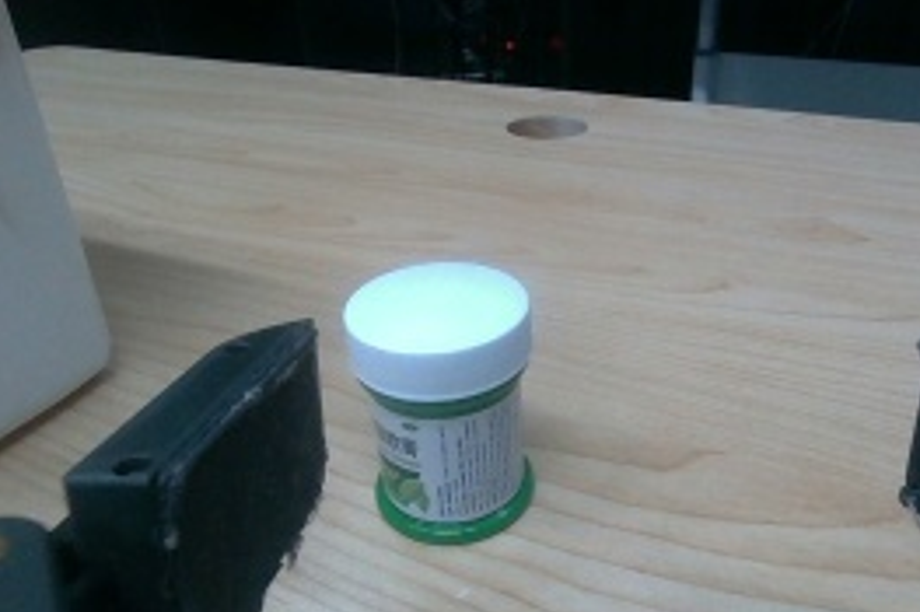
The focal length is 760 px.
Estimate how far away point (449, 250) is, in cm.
31.6
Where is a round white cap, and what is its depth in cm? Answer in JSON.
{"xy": [435, 319], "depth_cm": 16.1}
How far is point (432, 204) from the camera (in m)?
0.359
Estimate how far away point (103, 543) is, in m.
0.063
